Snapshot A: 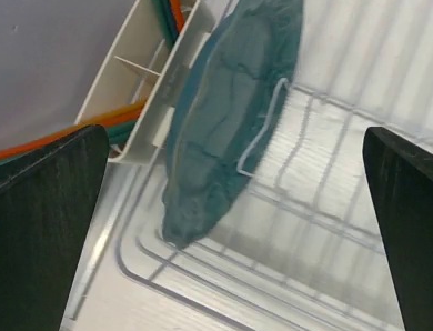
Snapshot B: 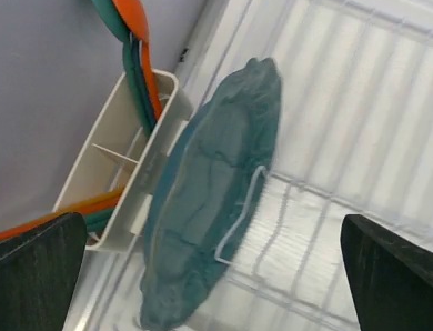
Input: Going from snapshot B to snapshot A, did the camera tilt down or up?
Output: down
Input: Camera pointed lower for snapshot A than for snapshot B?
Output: yes
